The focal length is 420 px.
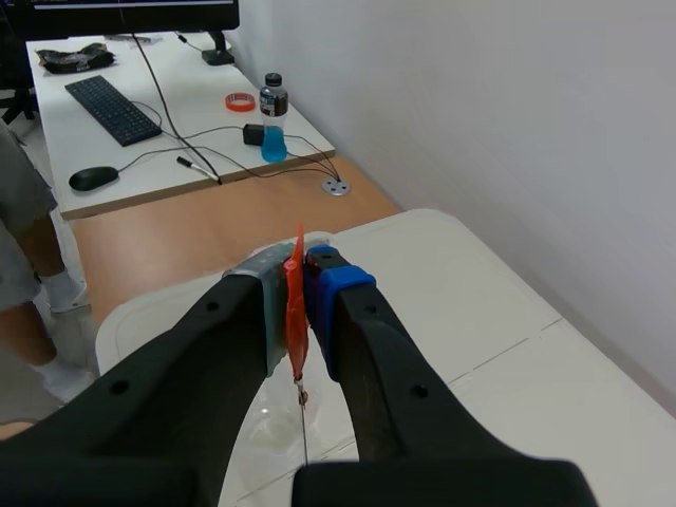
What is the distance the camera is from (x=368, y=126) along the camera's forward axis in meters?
1.043

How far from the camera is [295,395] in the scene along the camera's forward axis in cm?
45.2

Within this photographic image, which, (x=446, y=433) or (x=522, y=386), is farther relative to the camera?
(x=522, y=386)

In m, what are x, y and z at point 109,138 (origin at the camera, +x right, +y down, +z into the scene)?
(-0.630, -0.302, 1.099)

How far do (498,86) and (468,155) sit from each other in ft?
0.471

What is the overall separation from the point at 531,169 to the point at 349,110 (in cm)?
54.9

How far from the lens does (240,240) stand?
0.904 meters

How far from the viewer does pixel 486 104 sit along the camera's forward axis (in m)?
0.730

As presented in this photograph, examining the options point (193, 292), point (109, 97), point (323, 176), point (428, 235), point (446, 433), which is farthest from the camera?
point (109, 97)

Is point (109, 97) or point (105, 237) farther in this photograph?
point (109, 97)

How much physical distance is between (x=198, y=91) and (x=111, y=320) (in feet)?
3.475

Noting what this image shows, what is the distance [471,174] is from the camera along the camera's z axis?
0.811 metres

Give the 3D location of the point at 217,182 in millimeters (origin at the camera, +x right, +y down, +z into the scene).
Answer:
(-318, -174, 1037)

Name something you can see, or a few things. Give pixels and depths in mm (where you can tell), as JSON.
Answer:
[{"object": "desk", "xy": [201, 93], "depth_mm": 1323}, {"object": "thin wire", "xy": [303, 421]}]

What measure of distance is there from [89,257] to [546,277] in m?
0.882

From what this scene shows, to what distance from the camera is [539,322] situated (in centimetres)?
56.2

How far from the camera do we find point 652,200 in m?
0.555

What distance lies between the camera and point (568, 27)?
57.5 centimetres
